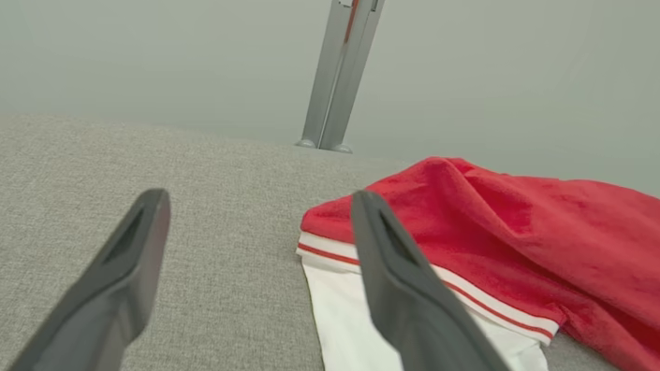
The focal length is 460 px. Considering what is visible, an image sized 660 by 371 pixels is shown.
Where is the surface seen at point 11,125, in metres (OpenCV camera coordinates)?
(-0.295, -0.056, 0.379)

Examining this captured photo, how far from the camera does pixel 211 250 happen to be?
286 mm

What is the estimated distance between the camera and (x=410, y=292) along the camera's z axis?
0.264ft

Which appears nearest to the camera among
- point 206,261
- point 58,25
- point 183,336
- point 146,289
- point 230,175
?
point 146,289

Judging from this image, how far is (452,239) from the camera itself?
30.8 centimetres

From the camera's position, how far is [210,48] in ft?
2.273

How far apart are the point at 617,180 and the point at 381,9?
21.58 inches

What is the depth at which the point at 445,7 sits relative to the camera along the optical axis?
28.18 inches

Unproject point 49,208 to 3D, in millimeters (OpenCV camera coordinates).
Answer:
(-191, 16, 284)

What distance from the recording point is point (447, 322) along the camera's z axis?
7.5 centimetres

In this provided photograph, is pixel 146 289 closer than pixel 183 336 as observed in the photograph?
Yes

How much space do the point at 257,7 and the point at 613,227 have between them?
54.4 cm

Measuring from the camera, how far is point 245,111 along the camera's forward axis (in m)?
0.754

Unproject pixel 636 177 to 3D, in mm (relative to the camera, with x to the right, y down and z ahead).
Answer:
(543, -16, 920)

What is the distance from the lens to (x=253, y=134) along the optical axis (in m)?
0.777

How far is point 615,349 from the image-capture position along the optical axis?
289mm

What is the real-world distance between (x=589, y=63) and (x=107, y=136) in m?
0.741

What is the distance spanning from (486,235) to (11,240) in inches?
11.53

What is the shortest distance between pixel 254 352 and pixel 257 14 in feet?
1.872

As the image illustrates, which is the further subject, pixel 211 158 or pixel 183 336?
pixel 211 158

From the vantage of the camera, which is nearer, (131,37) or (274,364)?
(274,364)

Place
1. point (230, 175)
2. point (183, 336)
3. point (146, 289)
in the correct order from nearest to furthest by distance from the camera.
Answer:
point (146, 289) < point (183, 336) < point (230, 175)

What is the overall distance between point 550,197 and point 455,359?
0.916ft
